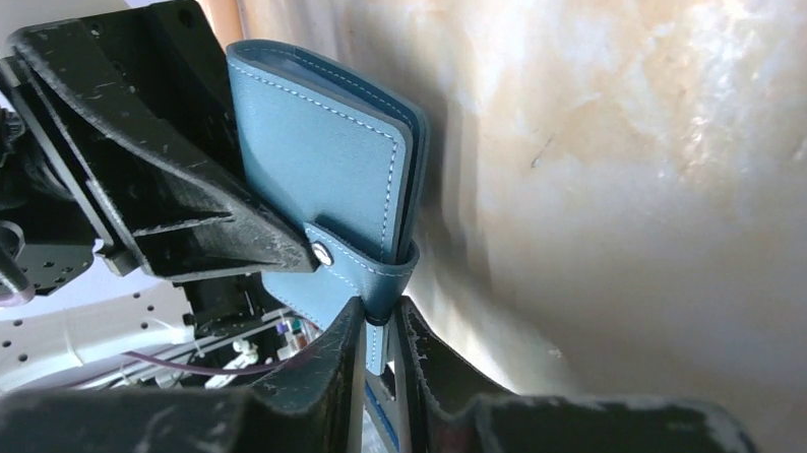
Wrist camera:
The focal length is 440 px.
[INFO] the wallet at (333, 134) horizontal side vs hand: left
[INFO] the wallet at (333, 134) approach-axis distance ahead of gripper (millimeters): 20
